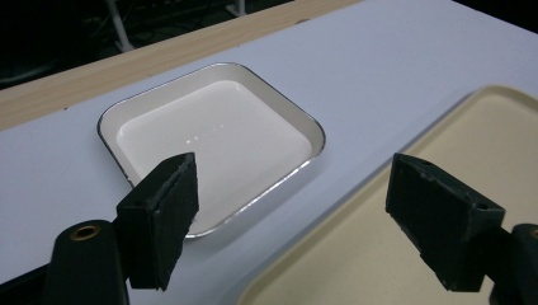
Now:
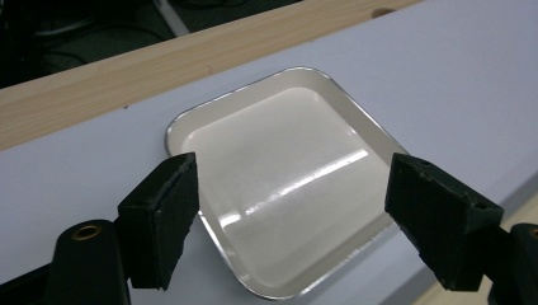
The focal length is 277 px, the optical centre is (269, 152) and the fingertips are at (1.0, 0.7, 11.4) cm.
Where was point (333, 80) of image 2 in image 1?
[250, 70]
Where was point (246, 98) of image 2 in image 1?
[175, 91]
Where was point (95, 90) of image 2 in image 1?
[39, 101]
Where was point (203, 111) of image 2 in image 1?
[134, 103]
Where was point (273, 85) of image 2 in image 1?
[200, 79]
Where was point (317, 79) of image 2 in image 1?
[239, 71]
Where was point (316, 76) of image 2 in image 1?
[237, 69]
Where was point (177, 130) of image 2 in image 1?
[109, 120]
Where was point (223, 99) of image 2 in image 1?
[153, 92]
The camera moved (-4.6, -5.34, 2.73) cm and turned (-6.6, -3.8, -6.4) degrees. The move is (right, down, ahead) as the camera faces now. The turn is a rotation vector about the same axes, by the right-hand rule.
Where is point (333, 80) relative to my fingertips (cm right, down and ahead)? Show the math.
Match in image 1: (250, 70)
Lens distortion: small
Without the rotation = (250, 70) rotated by (6.6, 3.8, 6.4) degrees = (279, 33)
Parallax in x = 279 - 333 = -54 px
Pixels from centre = 279 - 269 = 10 px
Depth = (focal length · move right - pixels from centre · move ahead) / parallax = (277 · (-4.6) - 10 · 2.73) / (-54) = (-1274.2 - 27.3) / (-54) = -1301.5 / (-54) = 24.1 cm
Right of the camera = (x - centre x) · depth / focal length = (333 - 269) · 24.1 / 277 = 5.6 cm
Down from the camera = (y - centre y) · depth / focal length = (80 - 152) · 24.1 / 277 = -6.3 cm
Offset = (right, down, depth) - fingertips = (5.6, -6.3, 24.1) - (1.0, 0.7, 11.4) = (4.6, -7.0, 12.7) cm
Between the fingers? no
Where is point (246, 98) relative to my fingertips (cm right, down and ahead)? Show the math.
Match in image 1: (175, 91)
Lens distortion: small
Without the rotation = (175, 91) rotated by (6.6, 3.8, 6.4) degrees = (201, 49)
Parallax in y = 49 - 98 = -49 px
Pixels from centre = 49 - 152 = -103 px
Depth = (focal length · move down - pixels from centre · move ahead) / parallax = (277 · (-5.34) - (-103) · 2.73) / (-49) = (-1479.18 - (-281.19)) / (-49) = -1197.99 / (-49) = 24.4 cm
Right of the camera = (x - centre x) · depth / focal length = (246 - 269) · 24.4 / 277 = -2.0 cm
Down from the camera = (y - centre y) · depth / focal length = (98 - 152) · 24.4 / 277 = -4.8 cm
Offset = (right, down, depth) - fingertips = (-2.0, -4.8, 24.4) - (1.0, 0.7, 11.4) = (-3.0, -5.5, 13.0) cm
Between the fingers? no
